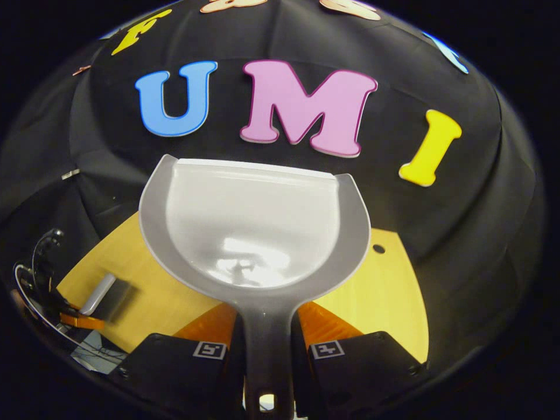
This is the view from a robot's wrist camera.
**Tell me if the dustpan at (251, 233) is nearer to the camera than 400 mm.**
Yes

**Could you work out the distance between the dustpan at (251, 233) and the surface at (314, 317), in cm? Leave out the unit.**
10

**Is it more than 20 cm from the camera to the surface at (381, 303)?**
Yes

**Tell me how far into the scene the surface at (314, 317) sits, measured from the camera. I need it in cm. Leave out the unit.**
10

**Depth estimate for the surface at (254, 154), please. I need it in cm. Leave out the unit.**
54

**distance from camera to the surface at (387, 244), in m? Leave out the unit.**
0.59

